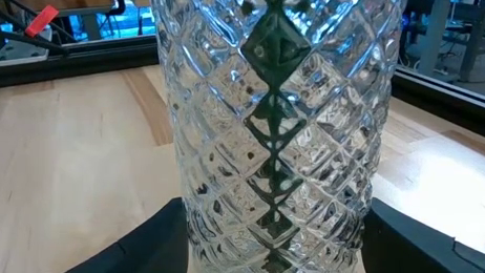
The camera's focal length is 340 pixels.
In the left-right direction, the vase at (278,40) is displaced from the claw by 0.5 centimeters to the left.
